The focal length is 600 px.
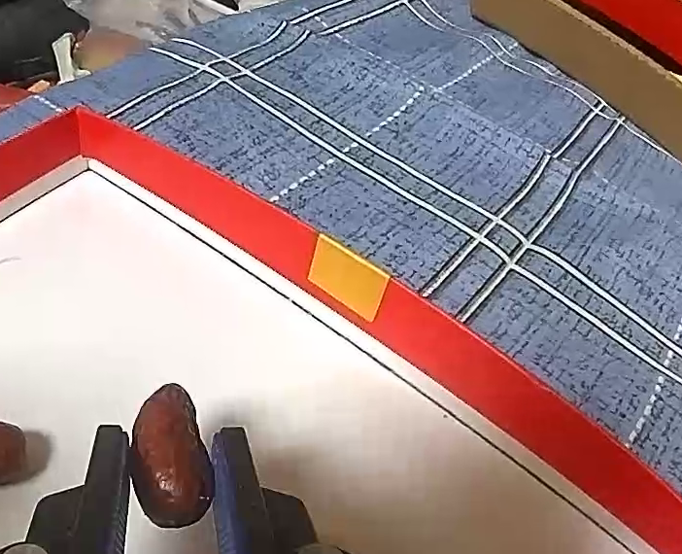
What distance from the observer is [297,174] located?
23.6cm

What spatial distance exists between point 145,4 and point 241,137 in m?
0.58

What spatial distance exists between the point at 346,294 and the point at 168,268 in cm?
5.9

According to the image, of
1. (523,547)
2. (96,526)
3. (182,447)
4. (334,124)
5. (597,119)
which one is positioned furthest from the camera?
(597,119)

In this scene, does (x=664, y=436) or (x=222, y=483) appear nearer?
(x=222, y=483)

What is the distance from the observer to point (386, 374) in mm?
172

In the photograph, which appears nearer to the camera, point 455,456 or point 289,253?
point 455,456

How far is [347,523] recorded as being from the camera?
0.14 meters

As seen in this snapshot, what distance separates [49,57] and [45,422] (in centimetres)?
79.9

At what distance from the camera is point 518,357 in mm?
189

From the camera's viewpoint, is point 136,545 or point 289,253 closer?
point 136,545

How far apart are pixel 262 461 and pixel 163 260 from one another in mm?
77

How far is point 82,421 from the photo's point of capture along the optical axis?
0.480 feet

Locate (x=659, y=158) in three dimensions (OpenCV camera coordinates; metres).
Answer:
(0.175, -0.062, 0.284)

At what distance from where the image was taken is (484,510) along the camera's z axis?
149mm

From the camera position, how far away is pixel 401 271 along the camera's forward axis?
208mm

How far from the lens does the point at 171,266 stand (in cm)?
18.8

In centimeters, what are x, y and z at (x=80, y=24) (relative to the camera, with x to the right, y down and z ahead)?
(-39.0, -41.1, 82.6)

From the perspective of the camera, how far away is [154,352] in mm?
165

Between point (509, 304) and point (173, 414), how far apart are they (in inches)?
5.14

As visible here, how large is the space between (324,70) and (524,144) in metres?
0.10

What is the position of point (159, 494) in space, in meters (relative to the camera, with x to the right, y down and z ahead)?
(-0.032, 0.040, 0.102)

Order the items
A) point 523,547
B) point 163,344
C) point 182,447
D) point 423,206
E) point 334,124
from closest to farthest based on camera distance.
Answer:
point 182,447 → point 523,547 → point 163,344 → point 423,206 → point 334,124
